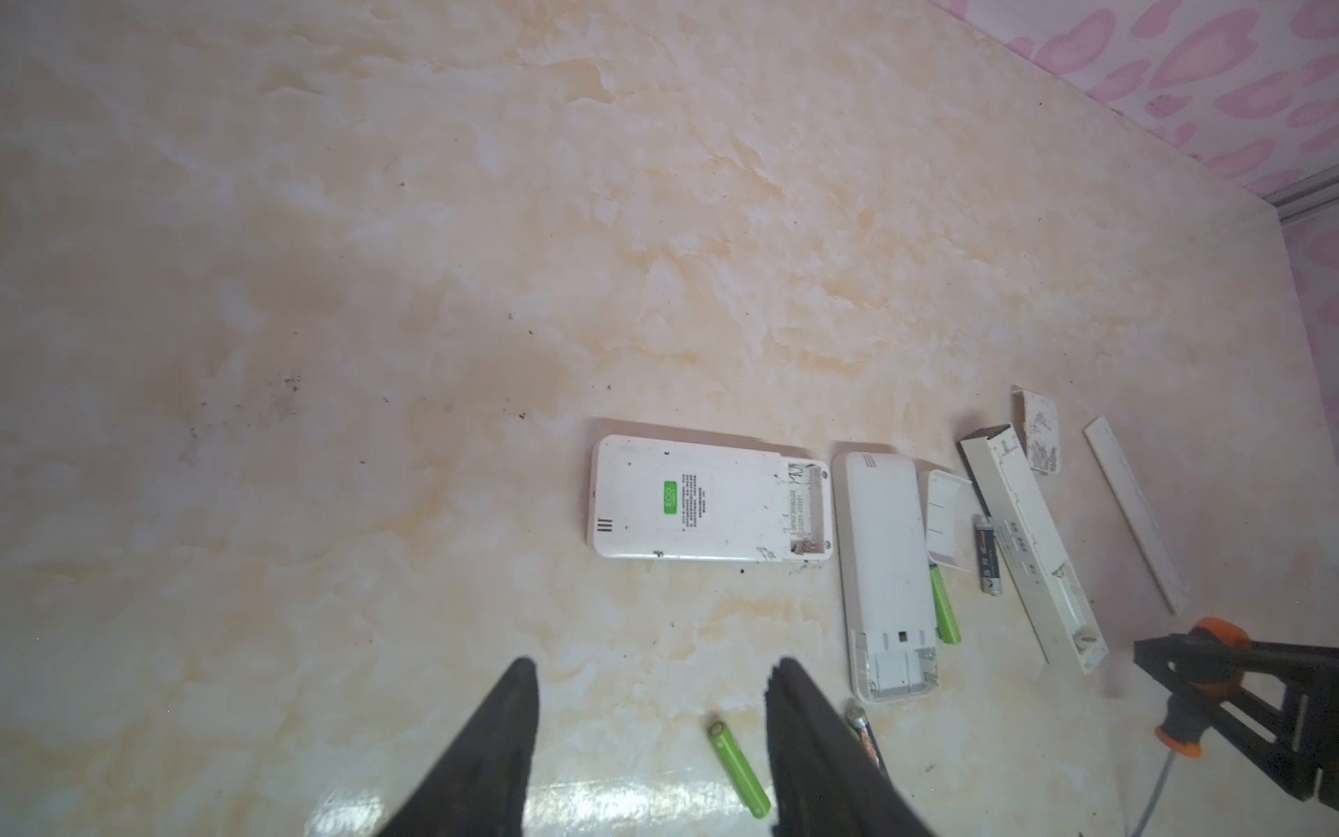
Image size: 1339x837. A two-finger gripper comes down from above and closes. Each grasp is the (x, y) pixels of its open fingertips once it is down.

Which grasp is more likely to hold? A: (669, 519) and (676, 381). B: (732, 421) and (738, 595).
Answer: B

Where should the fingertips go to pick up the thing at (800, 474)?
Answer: [[713, 582], [714, 431]]

